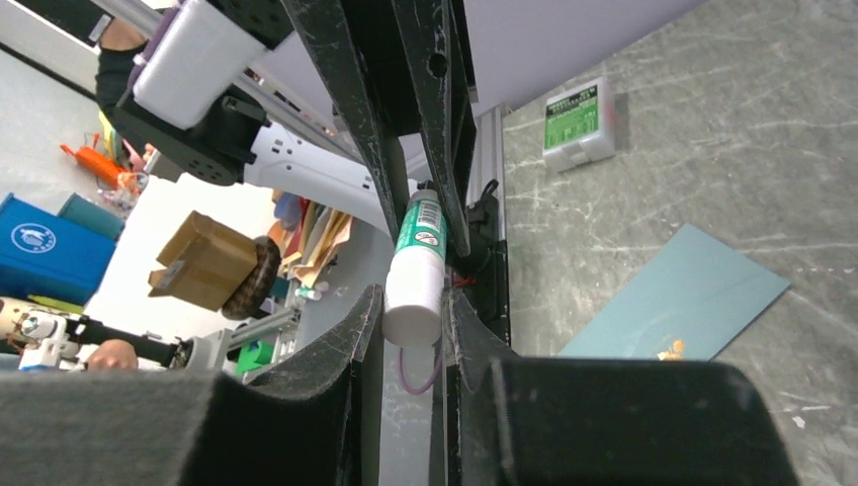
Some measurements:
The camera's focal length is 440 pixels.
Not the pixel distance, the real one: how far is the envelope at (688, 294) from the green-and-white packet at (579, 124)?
Around 10.0 inches, point to point.

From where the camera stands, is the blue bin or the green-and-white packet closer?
Closer: the green-and-white packet

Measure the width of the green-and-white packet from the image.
Roughly 3.6 inches.

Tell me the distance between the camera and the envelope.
That's 16.7 inches.

